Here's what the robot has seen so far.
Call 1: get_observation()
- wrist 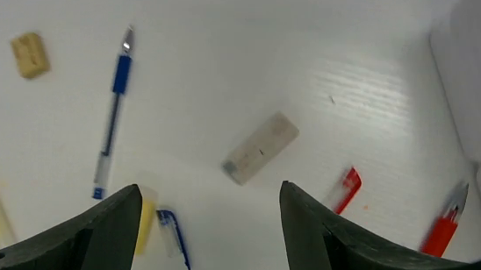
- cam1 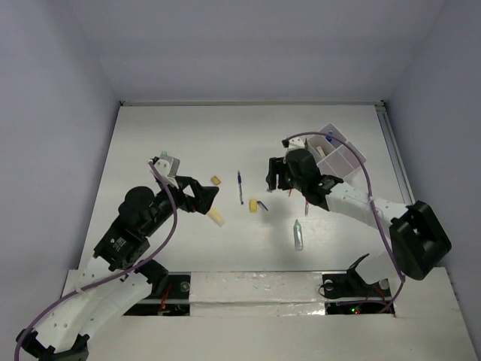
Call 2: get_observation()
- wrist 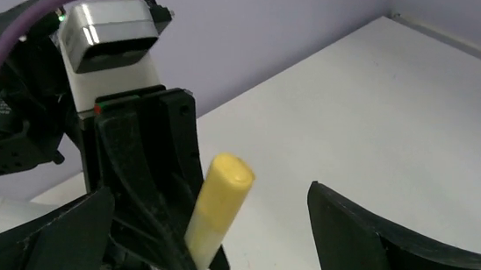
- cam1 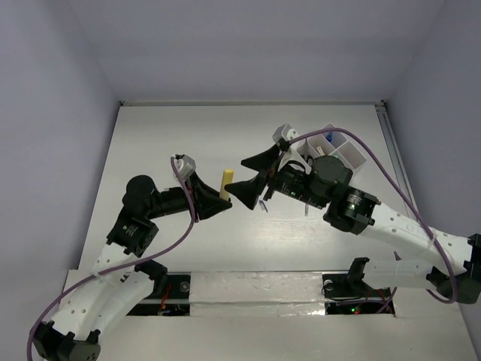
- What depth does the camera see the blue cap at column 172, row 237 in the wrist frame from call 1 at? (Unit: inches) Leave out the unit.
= 10.1
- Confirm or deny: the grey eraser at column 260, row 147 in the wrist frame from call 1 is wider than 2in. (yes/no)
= no
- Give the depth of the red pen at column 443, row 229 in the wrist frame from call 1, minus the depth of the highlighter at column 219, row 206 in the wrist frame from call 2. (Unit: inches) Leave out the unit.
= 1.4
